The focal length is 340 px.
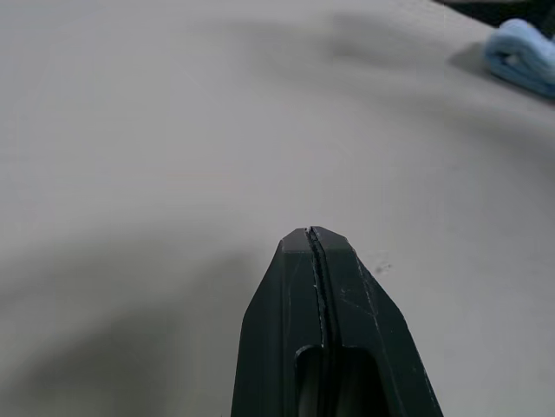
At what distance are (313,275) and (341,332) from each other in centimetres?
1.4

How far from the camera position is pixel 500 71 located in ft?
1.189

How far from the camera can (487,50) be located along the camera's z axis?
1.187 feet

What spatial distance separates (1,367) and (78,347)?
0.020 meters

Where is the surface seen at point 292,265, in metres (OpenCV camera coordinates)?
(0.003, 0.012, 0.073)

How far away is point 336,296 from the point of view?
65 mm

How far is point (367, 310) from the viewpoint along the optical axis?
2.52 inches

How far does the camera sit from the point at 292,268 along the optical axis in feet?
0.236

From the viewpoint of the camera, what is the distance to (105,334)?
0.354ft

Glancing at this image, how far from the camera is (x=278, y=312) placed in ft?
0.211

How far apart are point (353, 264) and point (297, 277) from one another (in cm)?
1.3

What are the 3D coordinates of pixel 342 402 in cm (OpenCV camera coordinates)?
(1.2, 3.6, 6.3)

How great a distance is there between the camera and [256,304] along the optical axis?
0.067 meters

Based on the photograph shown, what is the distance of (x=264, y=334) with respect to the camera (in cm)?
6.1

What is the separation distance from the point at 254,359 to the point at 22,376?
0.276 feet

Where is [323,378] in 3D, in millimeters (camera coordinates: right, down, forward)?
(8, 30, 61)
